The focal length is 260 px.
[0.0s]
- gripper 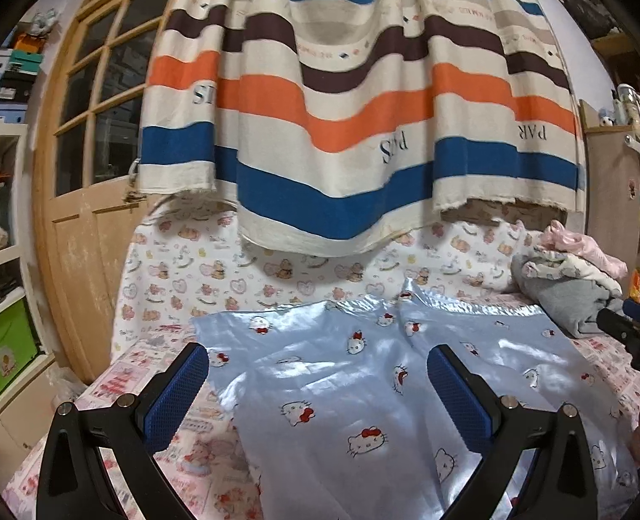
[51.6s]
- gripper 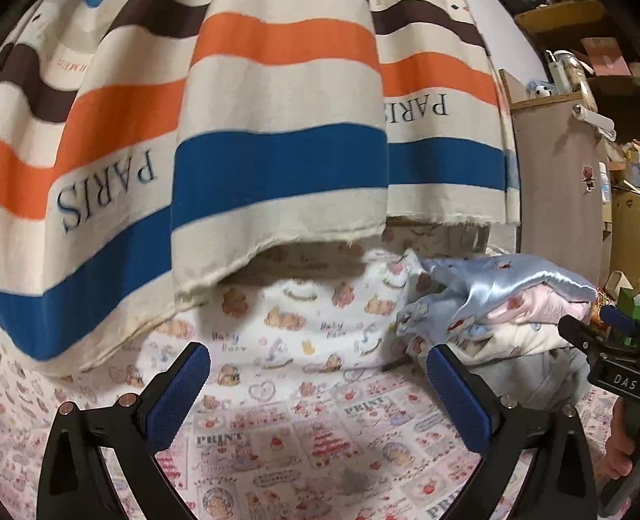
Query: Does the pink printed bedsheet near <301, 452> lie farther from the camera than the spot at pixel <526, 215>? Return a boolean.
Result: false
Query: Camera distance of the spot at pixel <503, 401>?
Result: 5.9 cm, roughly.
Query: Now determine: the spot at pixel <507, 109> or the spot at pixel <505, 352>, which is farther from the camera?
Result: Looks like the spot at pixel <507, 109>.
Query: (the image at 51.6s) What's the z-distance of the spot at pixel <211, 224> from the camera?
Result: The spot at pixel <211, 224> sits about 17.5 cm away.
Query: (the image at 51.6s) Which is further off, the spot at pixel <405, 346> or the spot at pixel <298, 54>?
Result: The spot at pixel <405, 346> is further.
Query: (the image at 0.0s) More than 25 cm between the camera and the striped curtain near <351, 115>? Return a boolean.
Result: true
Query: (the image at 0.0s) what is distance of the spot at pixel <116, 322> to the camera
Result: Depth: 39.7 cm.
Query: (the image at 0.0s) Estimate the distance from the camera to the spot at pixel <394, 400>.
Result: I'd estimate 20.2 cm.
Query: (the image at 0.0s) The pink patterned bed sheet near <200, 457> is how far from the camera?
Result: It's roughly 14.2 cm from the lens.
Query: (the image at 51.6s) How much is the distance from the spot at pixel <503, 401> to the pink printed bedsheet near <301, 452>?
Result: It comes to 21.9 cm.
